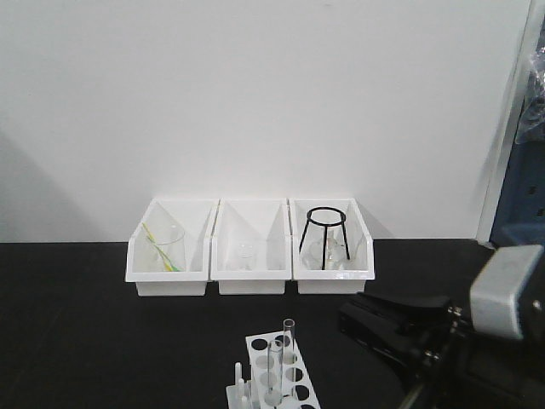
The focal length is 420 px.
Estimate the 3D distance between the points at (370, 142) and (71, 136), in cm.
65.7
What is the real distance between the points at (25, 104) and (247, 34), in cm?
48.8
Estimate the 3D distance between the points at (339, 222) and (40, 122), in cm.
69.4
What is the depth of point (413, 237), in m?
1.029
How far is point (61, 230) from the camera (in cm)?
101.0
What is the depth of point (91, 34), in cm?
83.1
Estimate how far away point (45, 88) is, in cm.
86.7
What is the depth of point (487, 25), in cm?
83.5
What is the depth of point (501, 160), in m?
0.931
